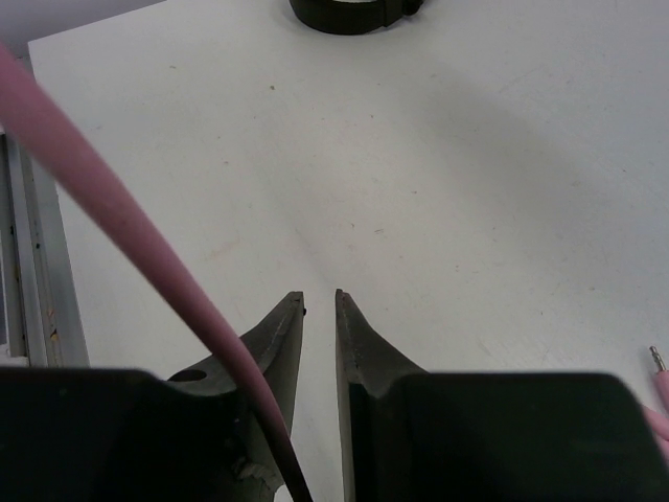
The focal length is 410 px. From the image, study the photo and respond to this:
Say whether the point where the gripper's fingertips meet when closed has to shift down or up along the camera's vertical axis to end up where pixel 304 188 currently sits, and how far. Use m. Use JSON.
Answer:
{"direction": "up", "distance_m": 0.069}

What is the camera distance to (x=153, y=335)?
0.836ft

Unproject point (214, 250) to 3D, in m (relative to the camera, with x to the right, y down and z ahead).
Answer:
(-0.085, -0.005, 0.288)

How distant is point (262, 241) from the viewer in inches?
11.42

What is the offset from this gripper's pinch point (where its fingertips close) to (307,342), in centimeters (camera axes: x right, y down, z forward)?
(-1.0, 3.4, 9.6)

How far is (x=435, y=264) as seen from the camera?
0.270m

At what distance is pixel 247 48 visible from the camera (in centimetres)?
43.5

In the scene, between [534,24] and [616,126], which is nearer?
[616,126]

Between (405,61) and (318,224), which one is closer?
(318,224)

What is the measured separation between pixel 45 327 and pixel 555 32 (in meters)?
0.520

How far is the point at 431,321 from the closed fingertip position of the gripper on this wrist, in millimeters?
119

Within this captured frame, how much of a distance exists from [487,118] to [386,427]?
0.355 metres

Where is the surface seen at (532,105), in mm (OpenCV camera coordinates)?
(172, -132, 352)

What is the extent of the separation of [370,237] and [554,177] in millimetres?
149

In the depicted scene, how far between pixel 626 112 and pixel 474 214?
179 mm

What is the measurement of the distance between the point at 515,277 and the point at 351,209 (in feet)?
0.396

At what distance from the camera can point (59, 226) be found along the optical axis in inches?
12.58

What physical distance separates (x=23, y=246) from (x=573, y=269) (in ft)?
1.317

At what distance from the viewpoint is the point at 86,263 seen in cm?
29.0

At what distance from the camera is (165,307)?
0.869ft

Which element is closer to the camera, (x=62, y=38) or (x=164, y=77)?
(x=164, y=77)

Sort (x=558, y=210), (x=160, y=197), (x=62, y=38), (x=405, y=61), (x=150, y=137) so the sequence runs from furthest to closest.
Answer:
(x=62, y=38) → (x=405, y=61) → (x=150, y=137) → (x=160, y=197) → (x=558, y=210)

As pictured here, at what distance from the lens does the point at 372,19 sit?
1.375ft

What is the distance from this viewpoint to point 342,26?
0.426 m

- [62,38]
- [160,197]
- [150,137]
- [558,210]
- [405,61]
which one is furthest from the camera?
[62,38]

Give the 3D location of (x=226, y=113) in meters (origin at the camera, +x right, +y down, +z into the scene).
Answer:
(-0.100, -0.132, 0.375)

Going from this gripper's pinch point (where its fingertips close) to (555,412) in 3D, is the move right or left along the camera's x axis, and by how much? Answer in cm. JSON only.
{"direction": "right", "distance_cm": 2.4}
